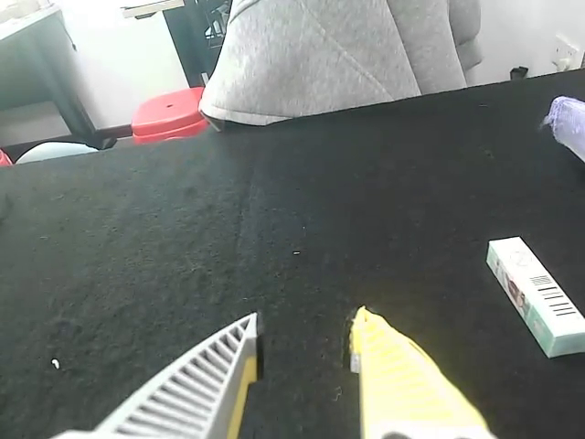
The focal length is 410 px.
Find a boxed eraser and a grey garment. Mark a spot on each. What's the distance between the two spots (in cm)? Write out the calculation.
Boxed eraser: pixel (535, 294), depth ≈ 19.3 cm
Grey garment: pixel (337, 55), depth ≈ 37.0 cm
Offset across the image ≈ 19.1 cm
Depth offset = 37.0 − 19.3 = 17.7 cm
Distance = √(offset across the image² + depth offset²) = √(19.1² + 17.7²) = 26.0 cm
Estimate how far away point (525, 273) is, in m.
0.201
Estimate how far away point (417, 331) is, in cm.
20.6
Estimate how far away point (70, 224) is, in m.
0.318
